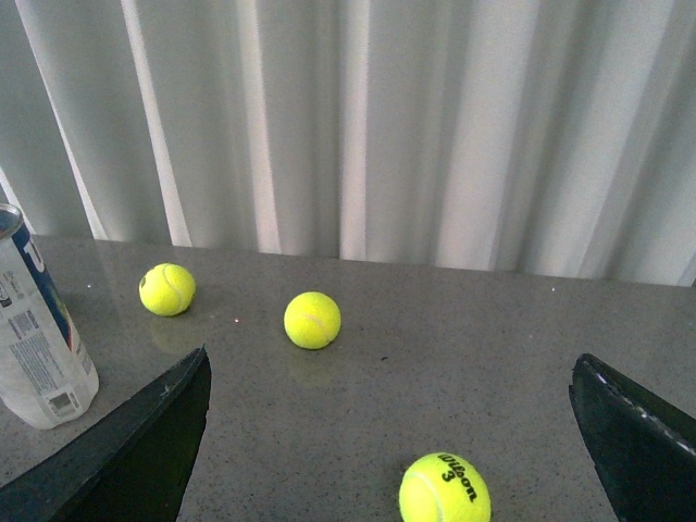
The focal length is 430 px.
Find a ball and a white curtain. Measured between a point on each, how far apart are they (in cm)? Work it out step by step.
Ball: pixel (444, 491), depth: about 30.5 cm
White curtain: pixel (358, 119), depth: about 59.6 cm
Offset across the image: about 36.6 cm
Depth offset = 59.6 - 30.5 = 29.1 cm
Straight-line distance = sqrt(offset across the image^2 + depth offset^2) = sqrt(36.6^2 + 29.1^2) = 46.8 cm
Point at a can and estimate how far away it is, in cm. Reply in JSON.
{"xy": [38, 337], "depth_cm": 36.6}
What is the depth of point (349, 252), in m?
0.725
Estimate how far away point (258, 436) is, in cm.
41.7
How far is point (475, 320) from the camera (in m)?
0.581
